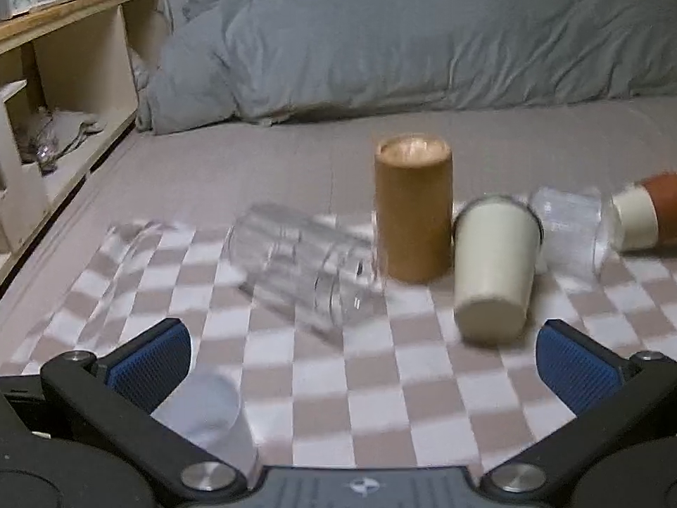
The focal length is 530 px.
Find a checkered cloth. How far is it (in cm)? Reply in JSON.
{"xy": [393, 390], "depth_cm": 36.1}
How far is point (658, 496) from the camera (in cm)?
5.0
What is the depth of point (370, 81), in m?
1.070
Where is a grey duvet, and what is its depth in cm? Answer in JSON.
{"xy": [409, 25], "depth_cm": 110.2}
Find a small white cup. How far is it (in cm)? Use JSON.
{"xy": [499, 235], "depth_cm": 41.6}
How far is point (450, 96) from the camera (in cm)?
110.0
